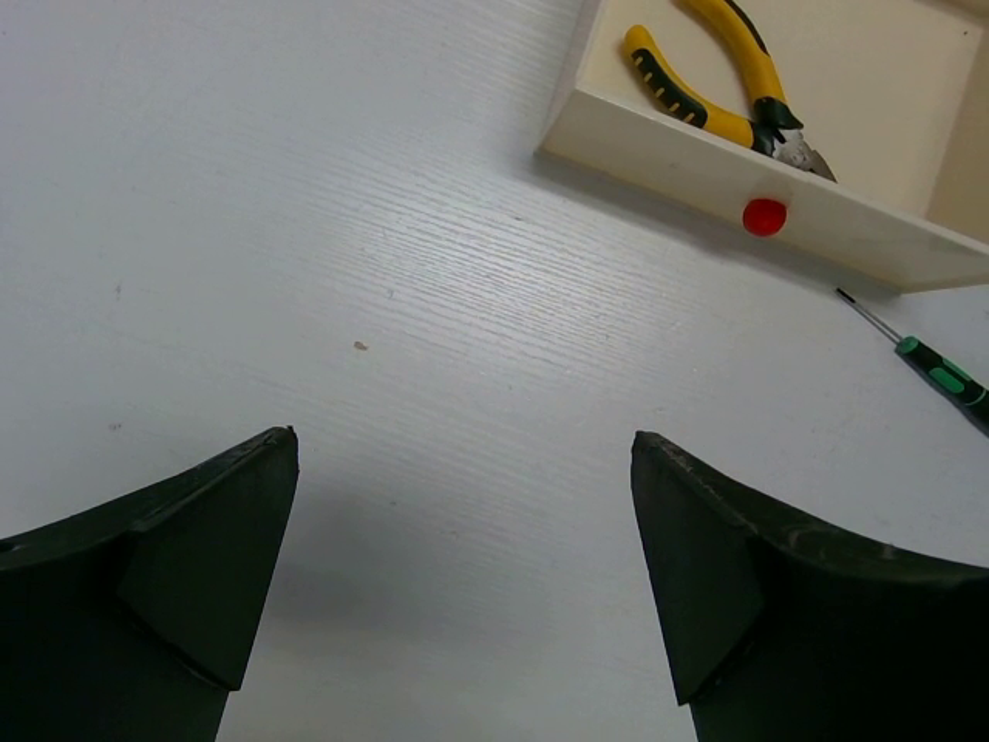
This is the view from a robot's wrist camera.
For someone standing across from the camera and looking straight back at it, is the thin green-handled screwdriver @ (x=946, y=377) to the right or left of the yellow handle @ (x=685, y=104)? Left.
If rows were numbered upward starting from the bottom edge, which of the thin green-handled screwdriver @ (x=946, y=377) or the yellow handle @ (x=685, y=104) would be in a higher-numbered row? The yellow handle.
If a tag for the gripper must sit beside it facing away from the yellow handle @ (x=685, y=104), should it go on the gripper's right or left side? Left.
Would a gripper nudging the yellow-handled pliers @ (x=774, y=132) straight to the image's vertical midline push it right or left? Left.
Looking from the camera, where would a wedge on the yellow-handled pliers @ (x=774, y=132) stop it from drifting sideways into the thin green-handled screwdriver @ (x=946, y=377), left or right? Right.
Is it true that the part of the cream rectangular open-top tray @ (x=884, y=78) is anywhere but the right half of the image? No.
